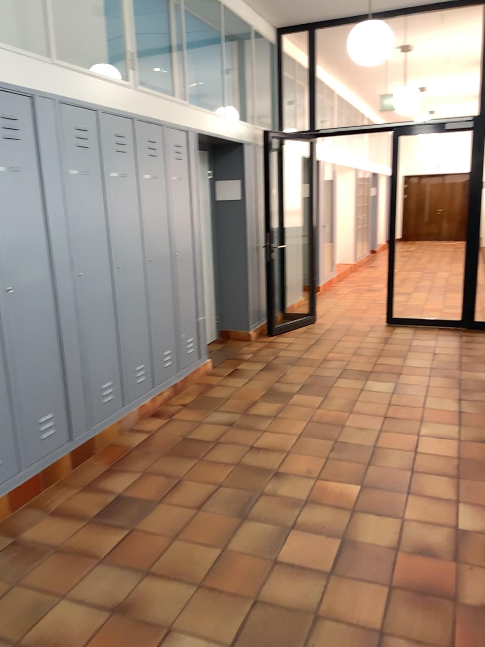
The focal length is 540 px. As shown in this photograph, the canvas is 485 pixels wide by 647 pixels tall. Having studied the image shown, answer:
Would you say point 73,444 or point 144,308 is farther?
point 144,308

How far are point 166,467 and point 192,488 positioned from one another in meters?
0.30

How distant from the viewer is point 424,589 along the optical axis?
2.20m

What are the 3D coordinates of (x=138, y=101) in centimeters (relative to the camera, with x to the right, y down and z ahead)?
(-73, -154, 385)

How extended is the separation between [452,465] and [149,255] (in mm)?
2554

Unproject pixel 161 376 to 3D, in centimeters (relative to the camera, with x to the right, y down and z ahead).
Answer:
(-65, 49, 439)

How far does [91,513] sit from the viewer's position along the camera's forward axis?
2.83m

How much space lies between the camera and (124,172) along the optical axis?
12.3ft

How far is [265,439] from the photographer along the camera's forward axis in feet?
11.9

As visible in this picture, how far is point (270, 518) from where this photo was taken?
9.00 feet

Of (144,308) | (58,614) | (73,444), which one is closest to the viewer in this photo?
(58,614)

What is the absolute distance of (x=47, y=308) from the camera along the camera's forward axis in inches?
122

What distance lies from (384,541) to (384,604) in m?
0.43

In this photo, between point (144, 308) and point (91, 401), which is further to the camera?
point (144, 308)

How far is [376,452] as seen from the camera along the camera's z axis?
11.2 ft

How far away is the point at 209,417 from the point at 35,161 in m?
2.14

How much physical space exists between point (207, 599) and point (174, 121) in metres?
3.49

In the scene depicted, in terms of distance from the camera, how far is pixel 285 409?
416 cm

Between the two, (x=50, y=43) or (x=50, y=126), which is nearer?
(x=50, y=126)

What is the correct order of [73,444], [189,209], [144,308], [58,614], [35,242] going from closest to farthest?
[58,614] < [35,242] < [73,444] < [144,308] < [189,209]

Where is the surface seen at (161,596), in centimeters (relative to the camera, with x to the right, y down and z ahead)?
(-33, 115, 221)

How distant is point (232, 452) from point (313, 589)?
1.32 metres

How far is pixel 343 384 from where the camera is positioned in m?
4.67
